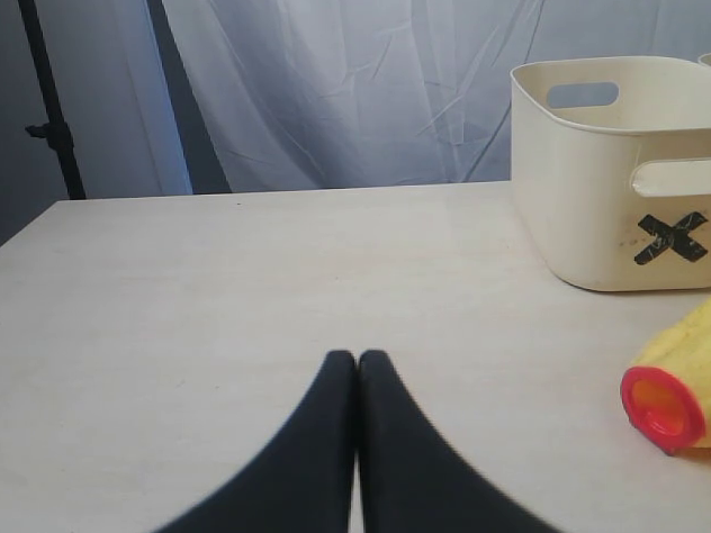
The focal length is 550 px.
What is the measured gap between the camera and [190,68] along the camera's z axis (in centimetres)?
88.9

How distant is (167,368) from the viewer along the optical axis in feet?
1.391

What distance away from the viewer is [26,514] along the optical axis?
0.325 metres

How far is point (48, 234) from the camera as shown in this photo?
633mm

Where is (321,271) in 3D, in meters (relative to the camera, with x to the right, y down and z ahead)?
(-0.033, 0.005, 0.526)

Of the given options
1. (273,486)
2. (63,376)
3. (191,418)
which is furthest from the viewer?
(63,376)

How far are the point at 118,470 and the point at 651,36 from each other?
76.7 centimetres

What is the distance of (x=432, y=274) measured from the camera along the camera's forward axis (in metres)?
0.508

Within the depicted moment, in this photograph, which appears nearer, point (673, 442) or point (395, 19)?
point (673, 442)

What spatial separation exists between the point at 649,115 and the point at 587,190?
24.2cm

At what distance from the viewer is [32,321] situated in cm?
48.9

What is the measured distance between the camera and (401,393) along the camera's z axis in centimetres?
9.7

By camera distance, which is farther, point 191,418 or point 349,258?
point 349,258

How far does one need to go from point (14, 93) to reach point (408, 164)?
0.660 m

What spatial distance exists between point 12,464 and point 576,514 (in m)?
0.336

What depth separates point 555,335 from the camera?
426mm

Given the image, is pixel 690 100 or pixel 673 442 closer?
pixel 673 442

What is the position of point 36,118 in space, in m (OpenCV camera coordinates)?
(-0.532, -0.247, 0.922)

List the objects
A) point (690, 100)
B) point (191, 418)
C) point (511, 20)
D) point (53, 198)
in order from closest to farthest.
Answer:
point (191, 418) < point (690, 100) < point (511, 20) < point (53, 198)

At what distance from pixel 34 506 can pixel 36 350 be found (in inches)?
6.28

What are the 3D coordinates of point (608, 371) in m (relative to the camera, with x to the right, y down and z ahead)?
(0.175, 0.072, 0.391)

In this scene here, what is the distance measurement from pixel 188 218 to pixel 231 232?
7.0 cm

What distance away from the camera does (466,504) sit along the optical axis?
0.066m
